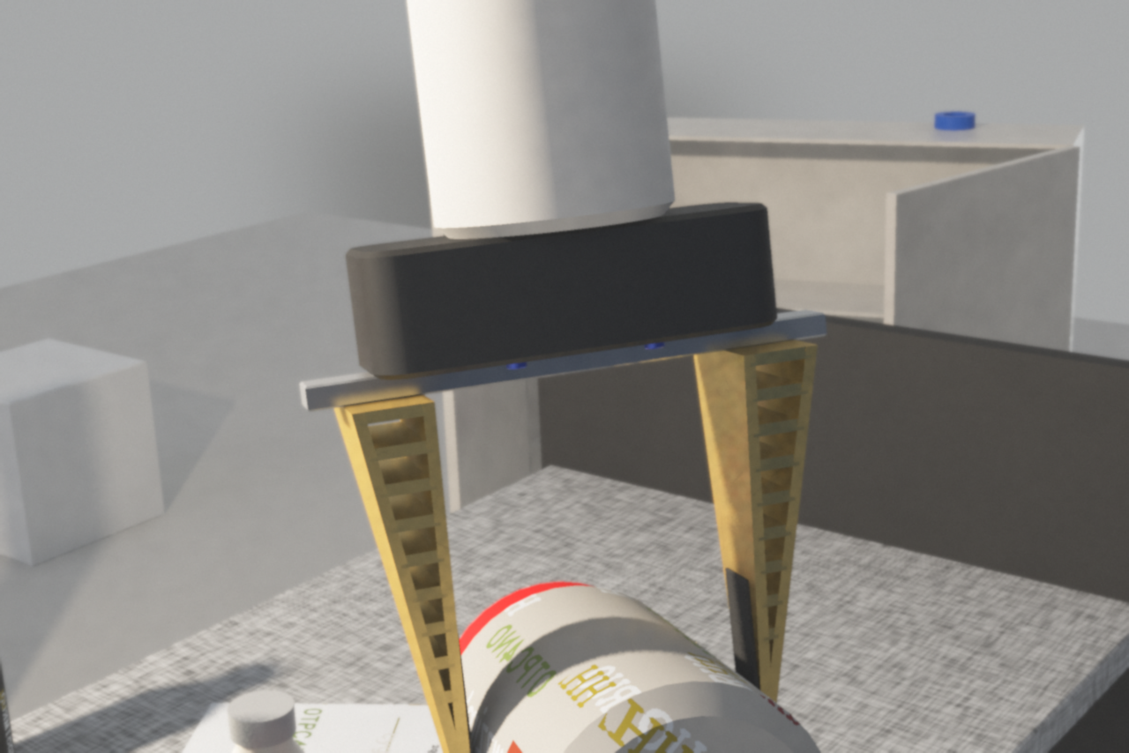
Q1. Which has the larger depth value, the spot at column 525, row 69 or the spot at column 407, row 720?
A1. the spot at column 407, row 720

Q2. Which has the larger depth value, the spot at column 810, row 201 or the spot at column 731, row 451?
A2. the spot at column 810, row 201

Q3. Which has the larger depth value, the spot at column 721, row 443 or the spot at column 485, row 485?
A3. the spot at column 485, row 485

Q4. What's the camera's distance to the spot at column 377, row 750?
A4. 107.2 centimeters

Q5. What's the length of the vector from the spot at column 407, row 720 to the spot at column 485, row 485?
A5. 127.4 centimeters

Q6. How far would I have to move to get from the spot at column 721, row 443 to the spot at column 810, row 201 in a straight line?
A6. 214.7 centimeters

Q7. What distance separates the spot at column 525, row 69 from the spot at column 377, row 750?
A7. 77.7 centimeters

